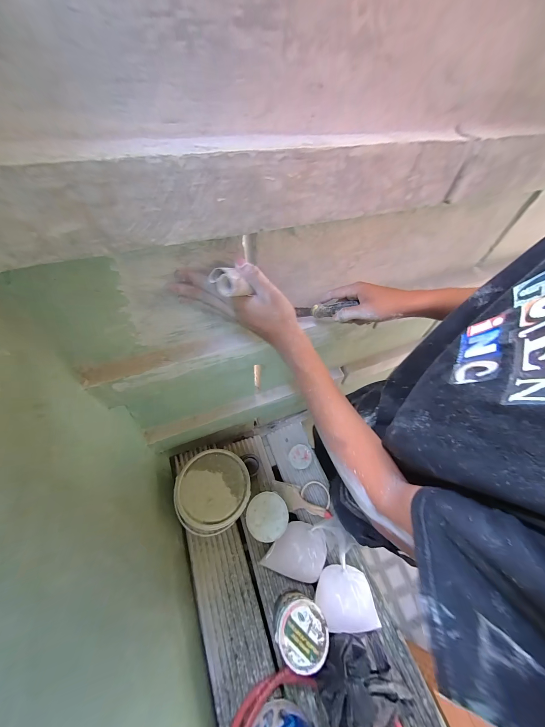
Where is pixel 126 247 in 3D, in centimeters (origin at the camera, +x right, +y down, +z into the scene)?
(-14.9, -11.9, 24.2)

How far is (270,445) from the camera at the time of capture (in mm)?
915

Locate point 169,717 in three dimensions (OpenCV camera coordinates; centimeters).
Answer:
(-15.8, 53.9, 38.0)

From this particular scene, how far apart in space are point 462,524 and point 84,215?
1.308 ft

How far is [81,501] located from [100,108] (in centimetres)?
41.7

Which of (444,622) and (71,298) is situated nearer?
(444,622)

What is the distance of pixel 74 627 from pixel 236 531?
55.1 cm

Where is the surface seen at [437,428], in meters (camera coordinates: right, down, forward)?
(0.155, 0.060, 0.227)

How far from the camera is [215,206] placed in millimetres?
244

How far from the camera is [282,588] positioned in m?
0.685

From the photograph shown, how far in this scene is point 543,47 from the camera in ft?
0.916

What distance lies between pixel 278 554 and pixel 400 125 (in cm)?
90.5

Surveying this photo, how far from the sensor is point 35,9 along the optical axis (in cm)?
15.0

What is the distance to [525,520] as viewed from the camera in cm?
15.7

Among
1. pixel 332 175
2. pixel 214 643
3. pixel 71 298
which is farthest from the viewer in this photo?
pixel 214 643

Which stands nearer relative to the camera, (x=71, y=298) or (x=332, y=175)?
(x=332, y=175)

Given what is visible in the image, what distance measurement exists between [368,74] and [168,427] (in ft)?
2.325

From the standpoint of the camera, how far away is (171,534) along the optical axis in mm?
646

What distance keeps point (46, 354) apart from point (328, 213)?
0.401 meters

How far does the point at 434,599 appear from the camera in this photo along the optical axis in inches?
7.66

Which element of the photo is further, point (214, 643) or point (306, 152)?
point (214, 643)

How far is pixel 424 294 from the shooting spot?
1.230 ft

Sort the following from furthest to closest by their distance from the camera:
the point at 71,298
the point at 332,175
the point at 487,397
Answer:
the point at 71,298
the point at 332,175
the point at 487,397
